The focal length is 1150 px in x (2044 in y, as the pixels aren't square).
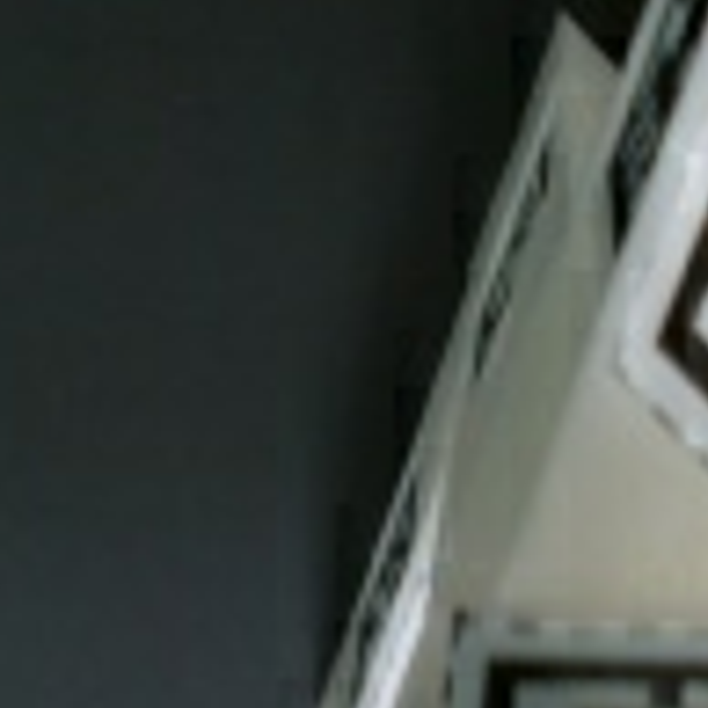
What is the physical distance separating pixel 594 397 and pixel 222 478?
0.129 meters

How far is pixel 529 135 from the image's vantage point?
0.595 ft

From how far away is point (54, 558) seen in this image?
225 millimetres

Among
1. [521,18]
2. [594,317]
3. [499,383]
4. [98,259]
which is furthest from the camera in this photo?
[98,259]

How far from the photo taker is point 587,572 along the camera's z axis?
99 mm

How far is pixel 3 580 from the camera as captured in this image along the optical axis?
0.228 metres

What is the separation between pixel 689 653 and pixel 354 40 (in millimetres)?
114

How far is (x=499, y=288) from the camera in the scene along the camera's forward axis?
0.163 m

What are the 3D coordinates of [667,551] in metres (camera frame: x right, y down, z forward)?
(0.027, 0.010, 0.097)

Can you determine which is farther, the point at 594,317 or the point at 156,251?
the point at 156,251

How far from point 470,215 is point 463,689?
11.8 centimetres

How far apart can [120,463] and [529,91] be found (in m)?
0.084

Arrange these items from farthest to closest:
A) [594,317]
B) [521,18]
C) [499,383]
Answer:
1. [521,18]
2. [499,383]
3. [594,317]

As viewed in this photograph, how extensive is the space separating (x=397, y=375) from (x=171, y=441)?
4.2 centimetres

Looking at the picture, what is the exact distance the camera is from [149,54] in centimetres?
20.3

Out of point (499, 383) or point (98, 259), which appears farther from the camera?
point (98, 259)

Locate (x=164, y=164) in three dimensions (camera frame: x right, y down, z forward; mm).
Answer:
(-32, -19, 206)

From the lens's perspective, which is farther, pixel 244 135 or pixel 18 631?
pixel 18 631

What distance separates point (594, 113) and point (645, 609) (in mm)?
72

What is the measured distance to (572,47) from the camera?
180mm

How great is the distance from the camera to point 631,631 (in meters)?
0.098

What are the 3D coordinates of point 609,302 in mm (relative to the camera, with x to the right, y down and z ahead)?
(21, -2, 94)

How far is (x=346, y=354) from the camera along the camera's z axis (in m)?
0.207
